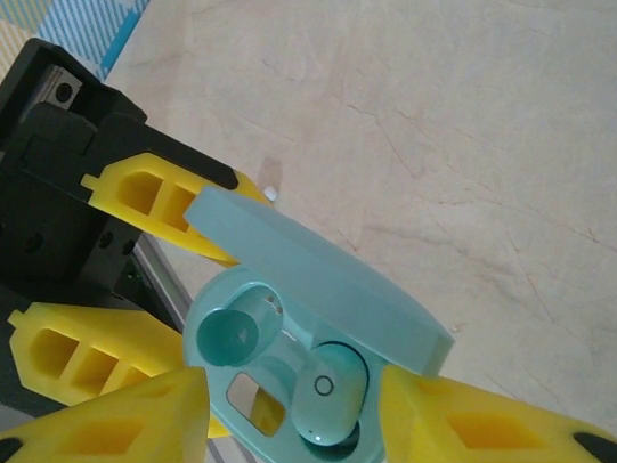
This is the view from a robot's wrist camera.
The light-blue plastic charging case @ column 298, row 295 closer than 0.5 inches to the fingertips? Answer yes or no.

No.

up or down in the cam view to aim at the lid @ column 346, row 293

Up.

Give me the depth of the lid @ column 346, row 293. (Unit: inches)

3 inches.

